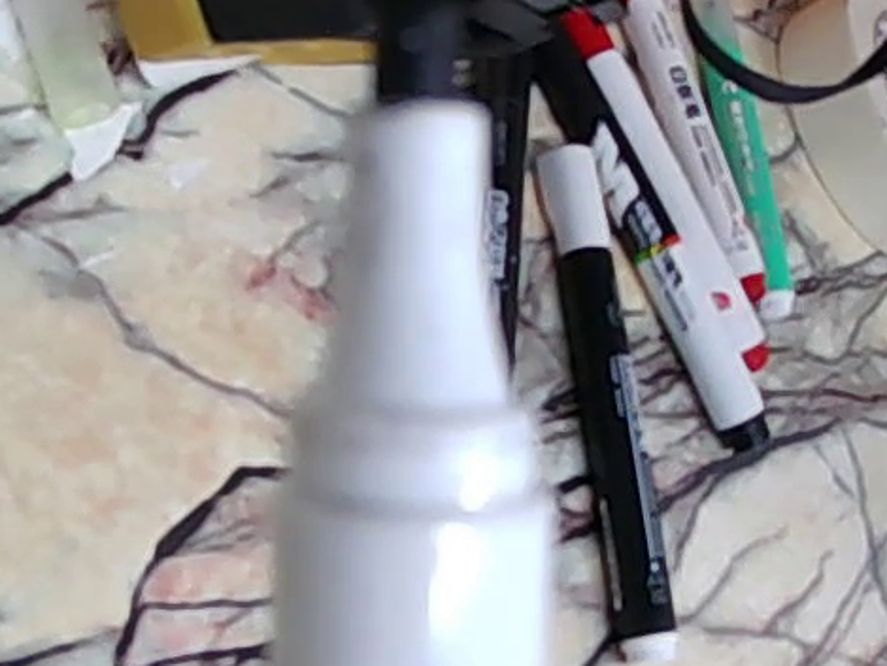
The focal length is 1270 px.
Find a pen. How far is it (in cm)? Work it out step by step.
Position in the image: (569, 176)
Endpoints: (567, 145), (648, 660)
Size in pixels = √((648 − 567)² + (660 − 145)²) = 521 px
Physical size ≈ 14.2 cm
Depth = focal length × physical size / size in pixels = 1270 × 14.2 / 521 = 34.6 cm
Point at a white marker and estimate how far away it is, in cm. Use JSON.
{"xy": [418, 510], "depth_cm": 5.8}
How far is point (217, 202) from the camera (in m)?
0.288
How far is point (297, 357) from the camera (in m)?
0.288
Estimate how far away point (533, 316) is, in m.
0.337
